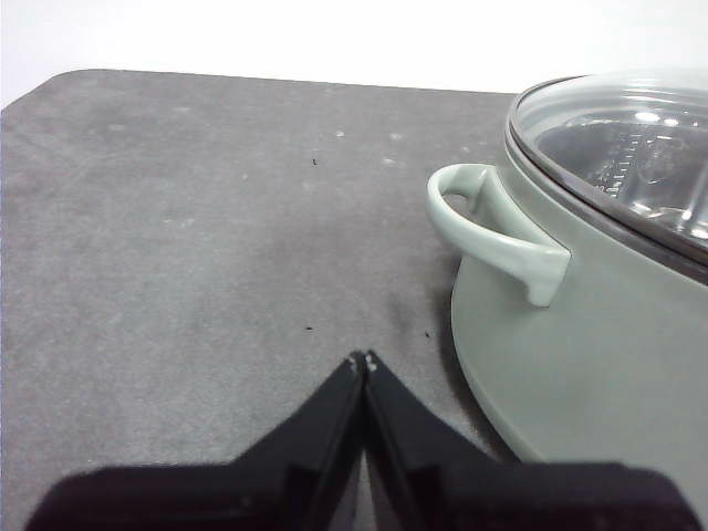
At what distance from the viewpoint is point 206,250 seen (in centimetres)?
36.7

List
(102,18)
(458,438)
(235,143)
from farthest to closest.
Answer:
(102,18) → (235,143) → (458,438)

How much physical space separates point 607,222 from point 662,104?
0.572 ft

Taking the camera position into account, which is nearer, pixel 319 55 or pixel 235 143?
pixel 235 143

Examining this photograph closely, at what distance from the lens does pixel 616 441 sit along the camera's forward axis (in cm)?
17.4

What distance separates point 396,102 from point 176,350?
510 mm

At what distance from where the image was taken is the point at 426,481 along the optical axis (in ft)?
0.203

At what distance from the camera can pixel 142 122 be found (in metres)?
0.558

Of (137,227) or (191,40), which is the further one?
(191,40)

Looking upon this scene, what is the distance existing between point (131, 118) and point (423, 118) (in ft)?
1.128

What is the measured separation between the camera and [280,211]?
421 millimetres

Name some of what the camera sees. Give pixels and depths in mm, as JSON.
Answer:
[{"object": "lidded steamer", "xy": [597, 333], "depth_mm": 170}]

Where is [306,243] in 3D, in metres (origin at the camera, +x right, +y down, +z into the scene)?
(-0.042, -0.017, 0.384)

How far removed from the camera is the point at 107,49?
702 millimetres

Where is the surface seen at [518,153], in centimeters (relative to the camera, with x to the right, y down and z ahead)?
(6.4, -4.7, 20.8)

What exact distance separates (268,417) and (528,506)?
0.218 metres

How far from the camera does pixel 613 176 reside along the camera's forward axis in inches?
11.77

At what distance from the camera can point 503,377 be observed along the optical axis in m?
0.216
